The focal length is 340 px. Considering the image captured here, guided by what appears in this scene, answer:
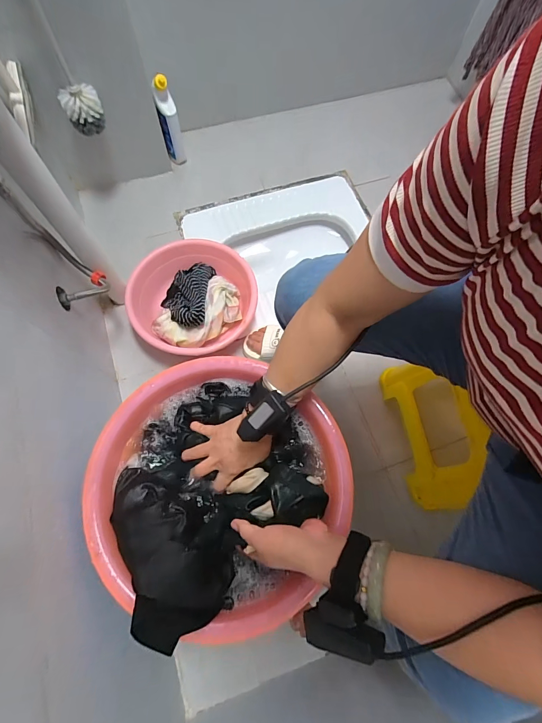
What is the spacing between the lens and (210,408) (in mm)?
509

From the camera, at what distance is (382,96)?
3.871 feet

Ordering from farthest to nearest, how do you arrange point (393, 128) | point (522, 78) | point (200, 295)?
point (393, 128) > point (200, 295) > point (522, 78)

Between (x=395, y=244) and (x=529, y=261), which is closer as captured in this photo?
(x=529, y=261)

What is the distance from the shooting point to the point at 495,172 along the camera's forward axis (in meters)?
0.19

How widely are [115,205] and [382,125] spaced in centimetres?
99.7

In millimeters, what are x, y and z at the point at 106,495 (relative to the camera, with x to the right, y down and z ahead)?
(-218, 178, 451)

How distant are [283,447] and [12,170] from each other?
22.97 inches

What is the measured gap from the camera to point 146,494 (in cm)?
45.0

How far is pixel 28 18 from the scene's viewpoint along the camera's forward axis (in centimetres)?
61.6

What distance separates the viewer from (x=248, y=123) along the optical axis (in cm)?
111.1

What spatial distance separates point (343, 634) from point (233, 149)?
129.1 centimetres

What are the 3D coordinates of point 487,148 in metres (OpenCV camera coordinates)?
(0.116, -0.114, 0.183)

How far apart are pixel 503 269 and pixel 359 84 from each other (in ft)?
4.02

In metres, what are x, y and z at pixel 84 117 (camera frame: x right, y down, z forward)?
(-0.412, -0.540, 0.753)

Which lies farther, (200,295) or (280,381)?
(200,295)

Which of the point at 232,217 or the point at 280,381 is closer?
the point at 280,381

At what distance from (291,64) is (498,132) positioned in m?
1.03

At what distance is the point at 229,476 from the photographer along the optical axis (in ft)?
1.56

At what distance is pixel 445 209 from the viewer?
0.22m

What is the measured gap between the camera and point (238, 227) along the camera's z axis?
971mm

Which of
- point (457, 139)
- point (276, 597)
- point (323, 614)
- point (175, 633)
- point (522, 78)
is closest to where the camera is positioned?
point (522, 78)

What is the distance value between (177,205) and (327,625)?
1.18 m
